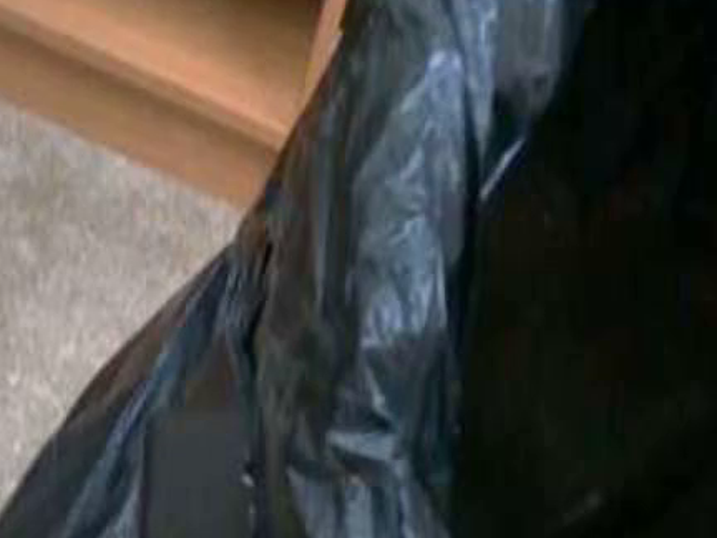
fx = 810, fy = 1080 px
(1) Point <65, 146> is how far from the camera (inches)?
Solution: 24.2 inches.
(2) Which of point <72, 251> and point <274, 24> is at the front, depth-wise?
Solution: Point <72, 251>.
(3) Distance, point <57, 93> to point <72, 251> (inches)?
Solution: 4.7 inches.
(4) What's the range from the camera to point <57, 93> (inches)?
Solution: 24.2 inches.
(5) Which one is closer to the lens, point <309, 22> or point <183, 58>, in this image?
Solution: Point <183, 58>.
(6) From this vantage point, how far off is point <112, 286> (inches)?
Solution: 21.4 inches.
(7) Tell me how far it is between point <65, 146> and point <112, 286>. In inches, please.
Solution: 4.8 inches.
